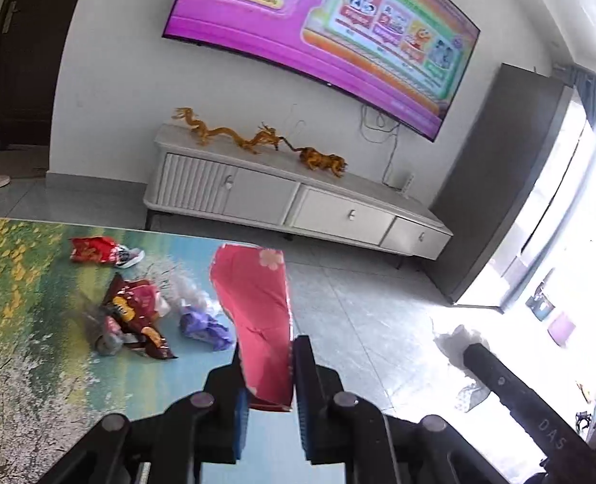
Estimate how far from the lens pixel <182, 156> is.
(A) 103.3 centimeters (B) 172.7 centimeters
(A) 103.3 centimeters
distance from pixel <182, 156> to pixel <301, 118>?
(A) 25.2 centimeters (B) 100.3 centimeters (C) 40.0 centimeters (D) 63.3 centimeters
(D) 63.3 centimeters
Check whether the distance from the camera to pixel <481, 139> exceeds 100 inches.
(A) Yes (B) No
(B) No
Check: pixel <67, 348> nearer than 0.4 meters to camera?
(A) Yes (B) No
(A) Yes
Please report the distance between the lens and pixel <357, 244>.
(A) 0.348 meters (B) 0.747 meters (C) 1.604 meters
(C) 1.604 meters
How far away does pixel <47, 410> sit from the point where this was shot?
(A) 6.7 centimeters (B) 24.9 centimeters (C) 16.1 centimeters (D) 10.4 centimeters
(C) 16.1 centimeters
